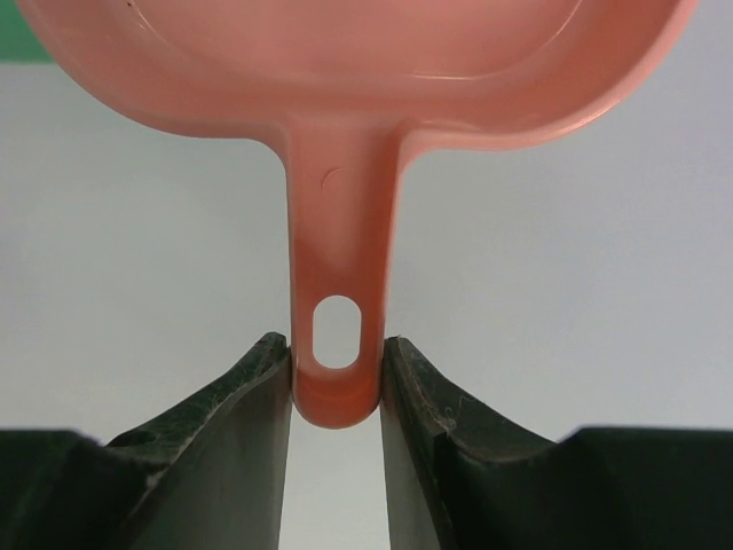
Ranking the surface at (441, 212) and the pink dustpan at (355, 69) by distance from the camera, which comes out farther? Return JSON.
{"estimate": "surface at (441, 212)"}
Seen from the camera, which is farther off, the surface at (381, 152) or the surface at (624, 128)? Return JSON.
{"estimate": "surface at (624, 128)"}
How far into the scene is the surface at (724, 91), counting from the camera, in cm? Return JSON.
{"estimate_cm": 19.8}
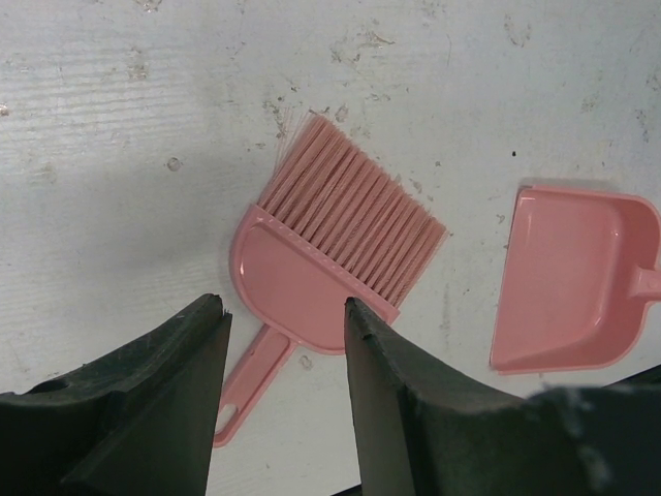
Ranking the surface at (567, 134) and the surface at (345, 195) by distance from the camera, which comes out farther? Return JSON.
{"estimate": "surface at (567, 134)"}
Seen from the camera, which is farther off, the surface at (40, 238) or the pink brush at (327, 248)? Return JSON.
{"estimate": "pink brush at (327, 248)"}
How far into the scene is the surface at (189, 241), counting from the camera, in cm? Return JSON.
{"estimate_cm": 23.6}
